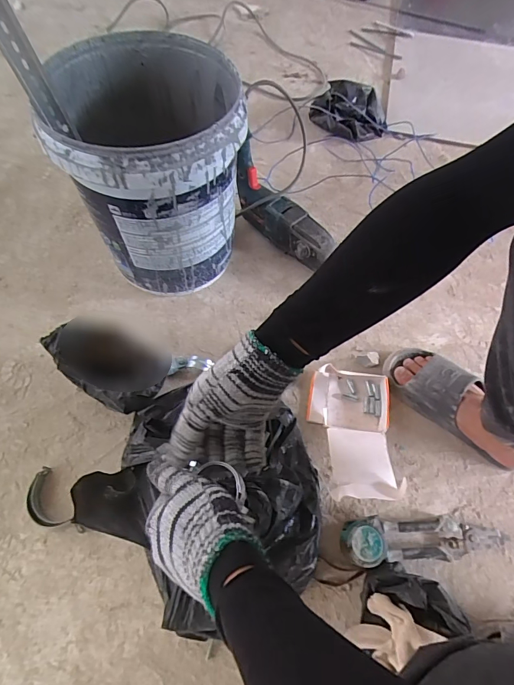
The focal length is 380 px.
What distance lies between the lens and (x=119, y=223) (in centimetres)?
62.1

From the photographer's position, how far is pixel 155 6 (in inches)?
58.11

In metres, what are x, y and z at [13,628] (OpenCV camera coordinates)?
(-0.344, 0.404, 0.540)

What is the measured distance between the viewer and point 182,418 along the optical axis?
0.368 meters

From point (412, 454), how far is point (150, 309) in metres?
0.569

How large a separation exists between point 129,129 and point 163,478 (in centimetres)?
68.5

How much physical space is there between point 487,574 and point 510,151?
600 mm

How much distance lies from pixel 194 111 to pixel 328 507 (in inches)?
29.59

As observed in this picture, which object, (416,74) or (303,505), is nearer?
(303,505)

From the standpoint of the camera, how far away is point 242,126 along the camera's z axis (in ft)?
1.865

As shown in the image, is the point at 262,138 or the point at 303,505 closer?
the point at 303,505

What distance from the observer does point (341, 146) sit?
1.026 meters

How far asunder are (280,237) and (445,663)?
0.697m

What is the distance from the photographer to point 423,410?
2.284ft

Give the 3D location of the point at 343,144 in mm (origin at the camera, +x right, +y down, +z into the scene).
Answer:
(233, -532, 1029)

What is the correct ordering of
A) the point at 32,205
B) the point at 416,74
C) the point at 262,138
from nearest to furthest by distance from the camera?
the point at 32,205 → the point at 262,138 → the point at 416,74

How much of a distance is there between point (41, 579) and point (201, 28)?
1.823 meters

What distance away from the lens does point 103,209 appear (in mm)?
608

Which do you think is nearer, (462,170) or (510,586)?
(462,170)

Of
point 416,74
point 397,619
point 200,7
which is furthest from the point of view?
point 200,7

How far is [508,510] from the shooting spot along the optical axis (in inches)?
24.68

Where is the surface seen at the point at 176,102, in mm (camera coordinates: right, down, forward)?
(-150, -450, 716)

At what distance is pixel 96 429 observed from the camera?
0.673 metres
